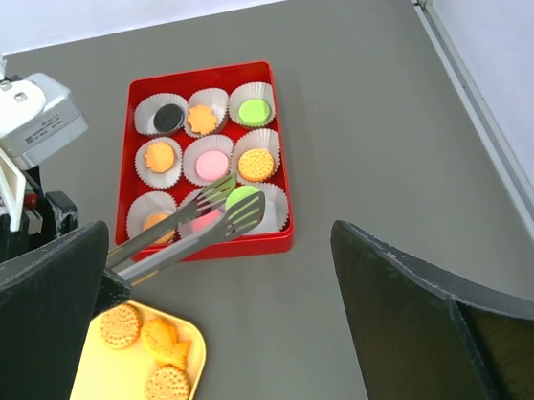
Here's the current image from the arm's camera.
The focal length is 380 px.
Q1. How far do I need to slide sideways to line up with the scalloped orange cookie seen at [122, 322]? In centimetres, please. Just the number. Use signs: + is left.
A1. 11.5

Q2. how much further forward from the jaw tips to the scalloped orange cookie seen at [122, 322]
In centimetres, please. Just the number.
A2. 6.6

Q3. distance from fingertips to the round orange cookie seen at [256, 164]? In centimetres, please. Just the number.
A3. 34.2

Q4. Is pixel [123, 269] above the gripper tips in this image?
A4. no

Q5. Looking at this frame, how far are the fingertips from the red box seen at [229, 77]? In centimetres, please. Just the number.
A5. 41.8

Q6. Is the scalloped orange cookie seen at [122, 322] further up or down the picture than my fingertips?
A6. down

